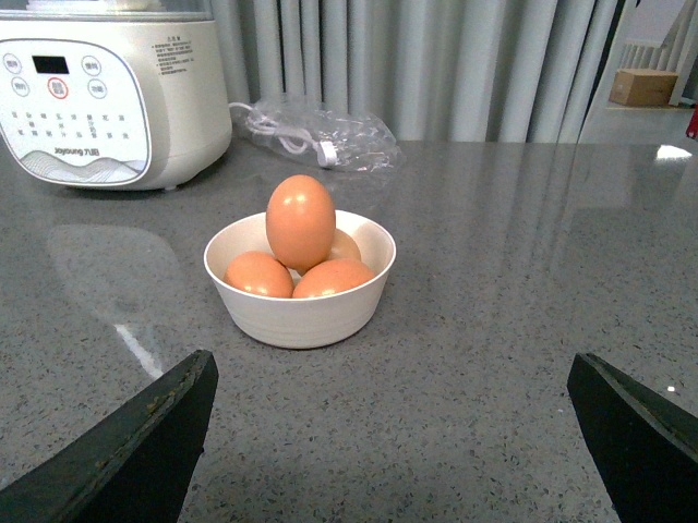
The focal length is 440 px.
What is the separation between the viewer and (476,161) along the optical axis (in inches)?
23.07

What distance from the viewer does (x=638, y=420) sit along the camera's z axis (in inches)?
3.10

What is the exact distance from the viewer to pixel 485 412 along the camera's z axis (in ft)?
0.716

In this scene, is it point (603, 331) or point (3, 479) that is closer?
point (3, 479)

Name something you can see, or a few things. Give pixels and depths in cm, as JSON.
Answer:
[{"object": "top egg", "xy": [299, 221], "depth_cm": 25.1}, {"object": "white bowl", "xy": [299, 311], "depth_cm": 22.7}]

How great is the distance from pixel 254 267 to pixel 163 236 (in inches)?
6.60

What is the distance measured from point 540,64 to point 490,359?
21.30 inches

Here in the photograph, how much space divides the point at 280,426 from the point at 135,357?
102 millimetres

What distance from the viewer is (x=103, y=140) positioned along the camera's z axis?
40.4 cm

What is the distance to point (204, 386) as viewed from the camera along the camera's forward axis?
9.4cm

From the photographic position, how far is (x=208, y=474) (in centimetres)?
18.8

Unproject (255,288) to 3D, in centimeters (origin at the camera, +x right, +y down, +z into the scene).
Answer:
(-5.4, 1.2, 24.6)

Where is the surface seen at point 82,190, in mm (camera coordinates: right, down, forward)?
(-297, -85, 477)

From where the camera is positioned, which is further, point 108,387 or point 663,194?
point 663,194

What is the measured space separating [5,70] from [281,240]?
12.98 inches

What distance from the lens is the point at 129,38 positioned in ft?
1.225

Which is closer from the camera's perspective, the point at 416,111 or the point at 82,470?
the point at 82,470

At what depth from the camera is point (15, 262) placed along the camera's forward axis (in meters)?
0.344
